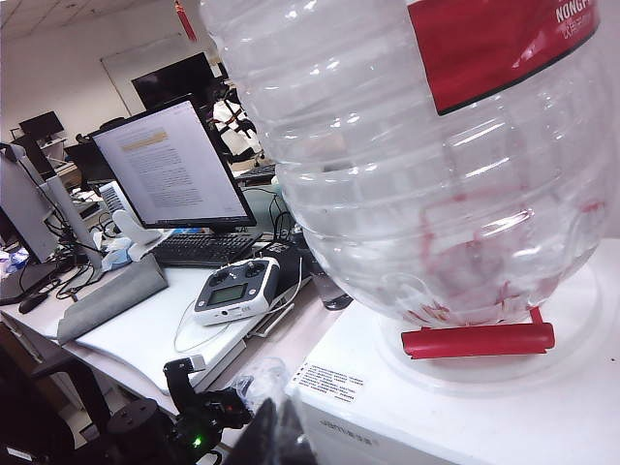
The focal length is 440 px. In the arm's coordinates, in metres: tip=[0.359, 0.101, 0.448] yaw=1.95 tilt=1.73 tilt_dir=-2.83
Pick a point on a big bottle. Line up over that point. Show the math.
Big bottle: pixel (417, 165)
Going straight down, the gripper lands: below the picture
Offset right in the picture: about 0.063 m
Offset up in the picture: about 0.171 m
Picture right, in the arm's axes = (cos(yaw), sin(yaw)) = (cos(1.95), sin(1.95)) = (-0.370, 0.929)
Picture up, in the arm's axes = (-sin(yaw), cos(yaw)) = (-0.929, -0.370)
Move = offset right * picture right + offset up * picture up = 0.063 * (-0.370, 0.929) + 0.171 * (-0.929, -0.370) = (-0.182, -0.005) m
New position = tip + move = (0.359, 0.101) + (-0.182, -0.005) = (0.177, 0.096) m
Length of the move = sqrt((-0.182)^2 + (-0.005)^2) = 0.182 m
Lined up to begin with (within 0.02 m)? 0.182 >= 0.02, so no
